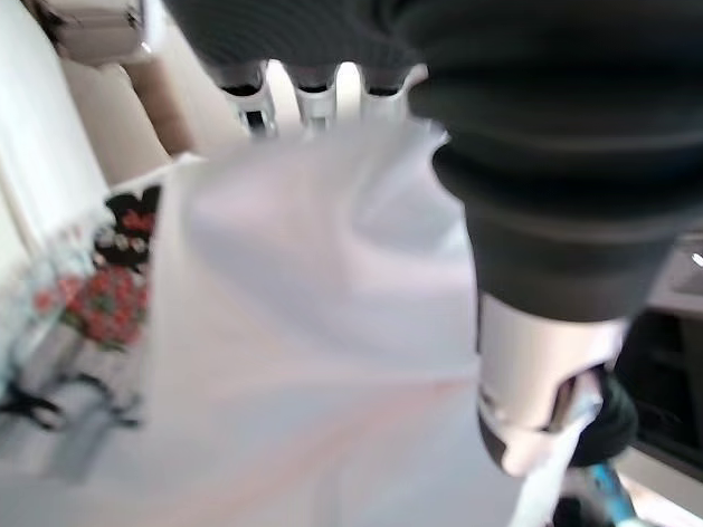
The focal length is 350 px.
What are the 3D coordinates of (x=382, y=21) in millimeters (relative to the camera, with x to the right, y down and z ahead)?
(6, -49, 72)

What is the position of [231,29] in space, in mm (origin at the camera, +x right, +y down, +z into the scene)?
(-28, -55, 84)

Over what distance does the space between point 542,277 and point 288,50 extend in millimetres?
85

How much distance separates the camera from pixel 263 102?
150 mm

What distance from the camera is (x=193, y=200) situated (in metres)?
0.165

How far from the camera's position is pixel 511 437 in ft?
0.367

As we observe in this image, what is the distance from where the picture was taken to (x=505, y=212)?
0.065m

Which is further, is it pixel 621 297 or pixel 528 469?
pixel 528 469

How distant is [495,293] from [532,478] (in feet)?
0.433

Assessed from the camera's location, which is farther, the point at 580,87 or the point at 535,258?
the point at 535,258

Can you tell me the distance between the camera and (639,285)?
6.9 centimetres

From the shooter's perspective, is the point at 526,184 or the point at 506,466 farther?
the point at 506,466

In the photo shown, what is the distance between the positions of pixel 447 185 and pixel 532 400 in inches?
2.74

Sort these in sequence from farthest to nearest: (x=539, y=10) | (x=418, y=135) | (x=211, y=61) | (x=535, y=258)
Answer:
(x=418, y=135), (x=211, y=61), (x=535, y=258), (x=539, y=10)

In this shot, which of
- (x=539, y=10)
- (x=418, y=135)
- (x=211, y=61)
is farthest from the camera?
(x=418, y=135)

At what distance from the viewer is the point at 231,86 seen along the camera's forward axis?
134mm

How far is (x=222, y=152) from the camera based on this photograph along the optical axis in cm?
16.7

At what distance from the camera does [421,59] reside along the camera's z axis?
70mm

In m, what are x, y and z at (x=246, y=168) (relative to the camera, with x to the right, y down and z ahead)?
(-0.048, -0.043, 0.161)

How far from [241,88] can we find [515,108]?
0.377 ft

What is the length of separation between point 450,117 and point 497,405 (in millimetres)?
88

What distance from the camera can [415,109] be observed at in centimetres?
7.8
